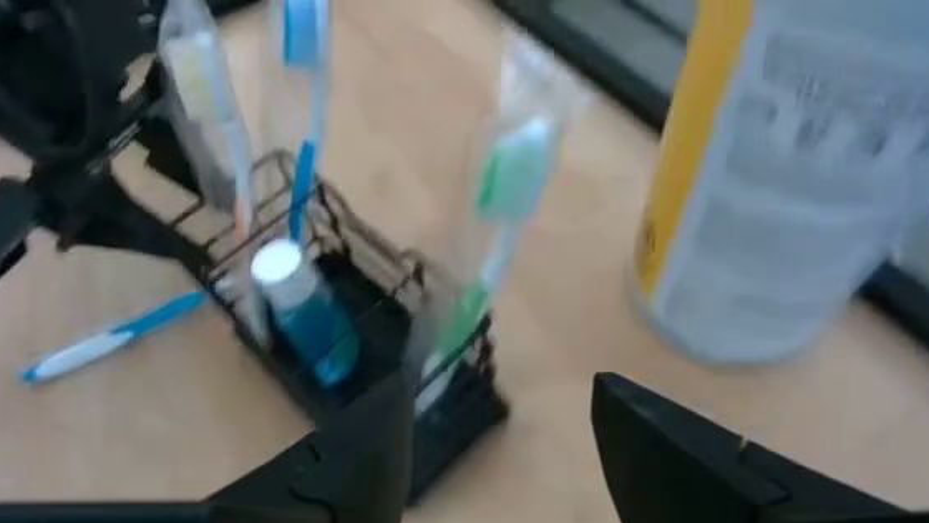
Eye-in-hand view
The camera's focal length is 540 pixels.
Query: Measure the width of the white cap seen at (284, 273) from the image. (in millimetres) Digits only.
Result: 21
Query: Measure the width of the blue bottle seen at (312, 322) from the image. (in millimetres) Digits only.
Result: 27
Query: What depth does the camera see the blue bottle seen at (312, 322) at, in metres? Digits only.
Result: 0.252
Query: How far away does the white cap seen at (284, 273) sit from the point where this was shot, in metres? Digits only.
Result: 0.226
